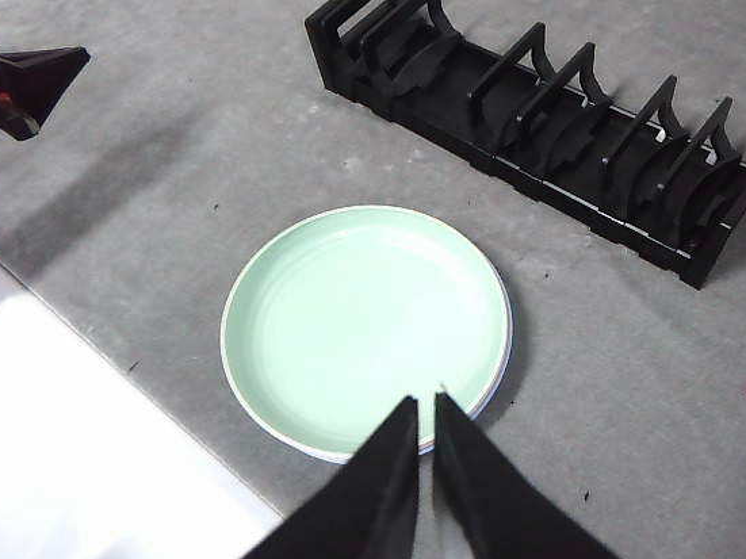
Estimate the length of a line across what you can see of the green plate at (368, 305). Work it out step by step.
Actual size ~ 20.9 cm
Edge pixels: (221, 348), (510, 314)
Size in the image = sqrt((510 - 221)**2 + (348 - 314)**2) = 291 px
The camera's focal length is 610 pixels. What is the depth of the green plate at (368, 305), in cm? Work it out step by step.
Depth = focal length * actual size / size in the image = 610 * 20.9 / 291 = 43.8 cm
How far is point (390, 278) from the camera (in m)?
0.482
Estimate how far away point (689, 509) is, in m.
0.379
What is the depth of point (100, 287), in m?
0.522
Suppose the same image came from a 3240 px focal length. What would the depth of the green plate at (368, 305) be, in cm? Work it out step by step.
Depth = focal length * actual size / size in the image = 3240 * 20.9 / 291 = 232.7 cm
